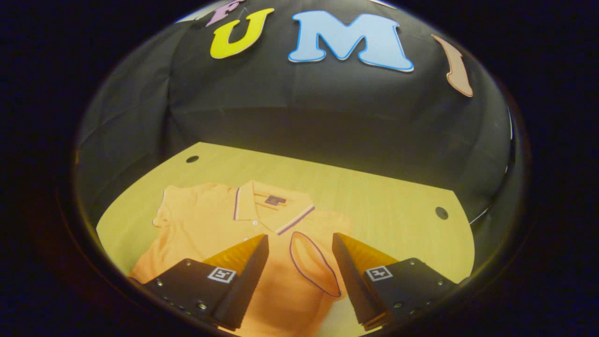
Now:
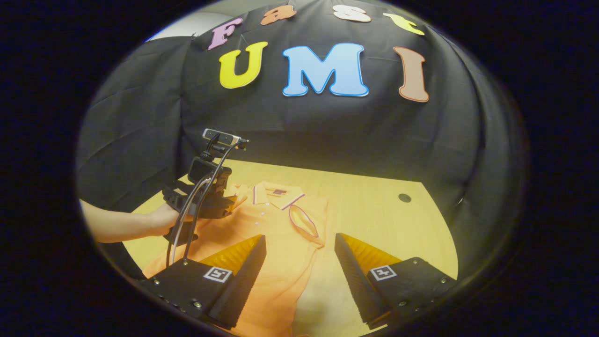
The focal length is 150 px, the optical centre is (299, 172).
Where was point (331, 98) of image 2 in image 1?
[360, 68]
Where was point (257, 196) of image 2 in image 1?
[240, 207]
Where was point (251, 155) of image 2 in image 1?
[242, 140]
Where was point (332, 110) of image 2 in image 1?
[361, 84]
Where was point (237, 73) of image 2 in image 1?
[230, 41]
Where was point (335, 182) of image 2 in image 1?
[359, 188]
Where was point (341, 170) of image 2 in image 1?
[365, 169]
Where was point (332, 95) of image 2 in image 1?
[361, 63]
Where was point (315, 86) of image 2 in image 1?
[336, 51]
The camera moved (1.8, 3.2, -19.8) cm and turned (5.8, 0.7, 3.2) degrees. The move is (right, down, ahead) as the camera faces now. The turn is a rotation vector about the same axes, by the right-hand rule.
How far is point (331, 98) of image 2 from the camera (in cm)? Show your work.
Match in image 1: (360, 68)
Lens distortion: too large to triangulate
Depth by eye: about 50.8 cm
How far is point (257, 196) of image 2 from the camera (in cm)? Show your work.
Match in image 1: (240, 207)
Lens distortion: too large to triangulate
Depth by eye: about 47.8 cm
